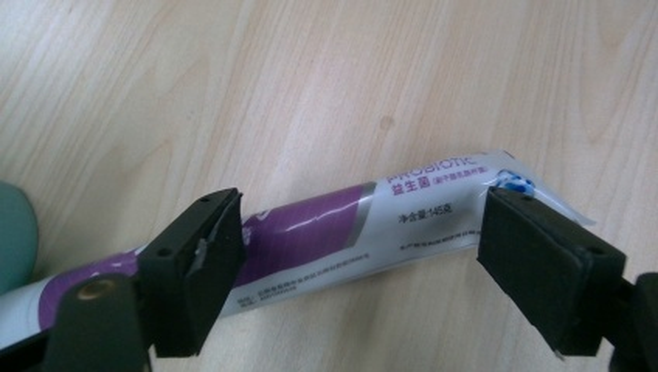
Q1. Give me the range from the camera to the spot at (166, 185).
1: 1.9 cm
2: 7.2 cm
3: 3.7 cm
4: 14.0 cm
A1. 4: 14.0 cm

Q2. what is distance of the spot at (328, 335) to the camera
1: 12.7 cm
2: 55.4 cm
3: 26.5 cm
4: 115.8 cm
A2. 1: 12.7 cm

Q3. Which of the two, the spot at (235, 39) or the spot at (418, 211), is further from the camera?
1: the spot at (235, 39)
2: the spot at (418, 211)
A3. 1: the spot at (235, 39)

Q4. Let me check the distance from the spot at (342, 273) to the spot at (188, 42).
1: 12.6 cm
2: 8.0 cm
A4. 1: 12.6 cm

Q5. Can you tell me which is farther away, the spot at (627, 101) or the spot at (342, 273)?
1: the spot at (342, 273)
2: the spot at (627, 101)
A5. 2: the spot at (627, 101)

